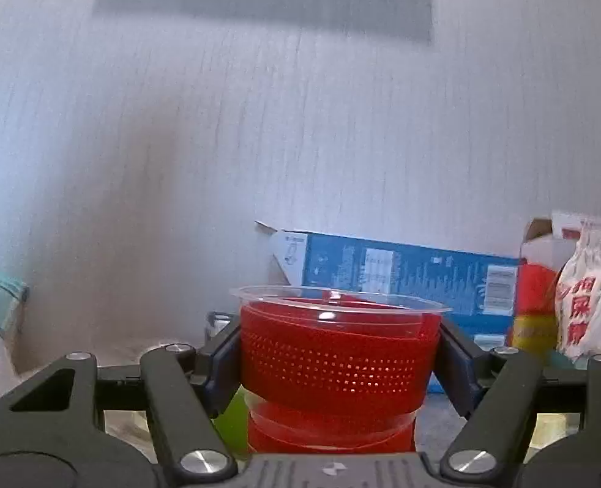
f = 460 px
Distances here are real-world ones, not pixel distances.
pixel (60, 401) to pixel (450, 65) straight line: 980 millimeters
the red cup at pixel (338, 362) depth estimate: 106 millimeters
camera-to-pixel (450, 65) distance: 888 millimeters
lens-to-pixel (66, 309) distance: 818 millimeters
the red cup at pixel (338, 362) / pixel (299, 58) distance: 871 millimeters
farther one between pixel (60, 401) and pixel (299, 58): Pixel (299, 58)
